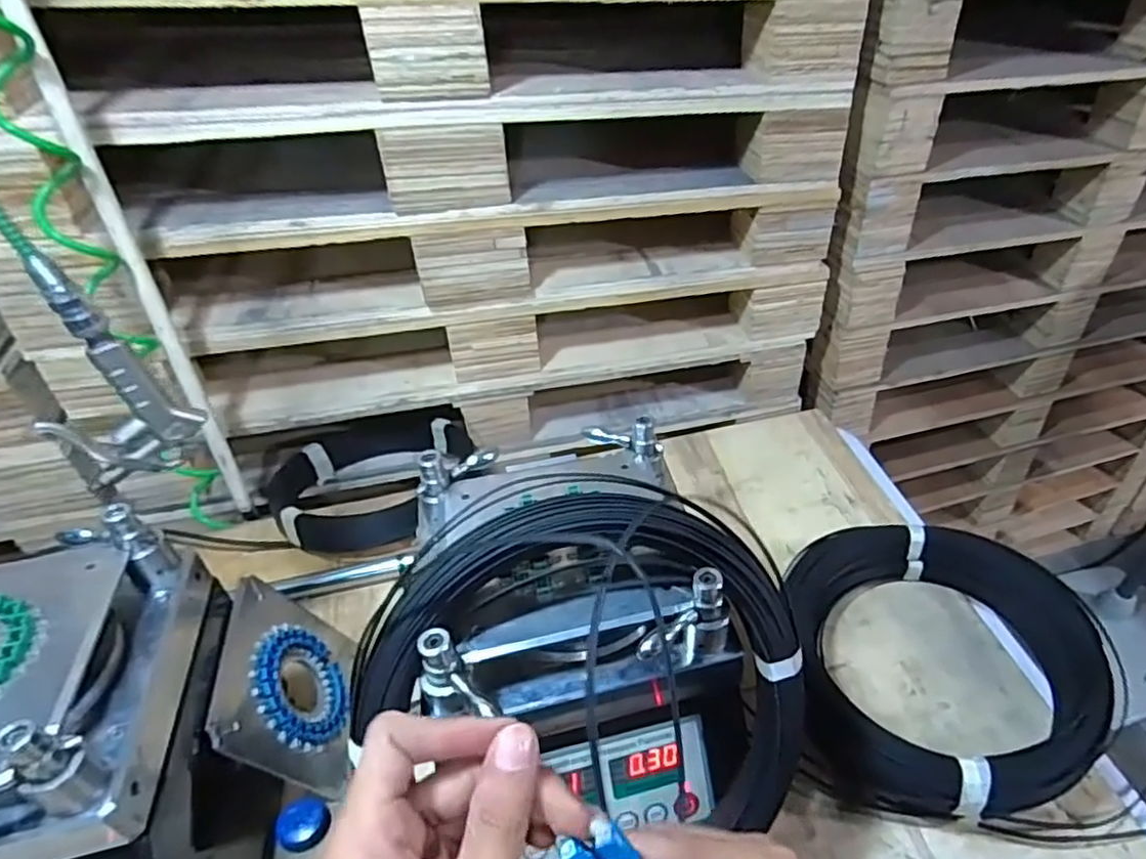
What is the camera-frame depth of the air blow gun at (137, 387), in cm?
50.5
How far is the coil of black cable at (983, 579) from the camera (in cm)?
68.9
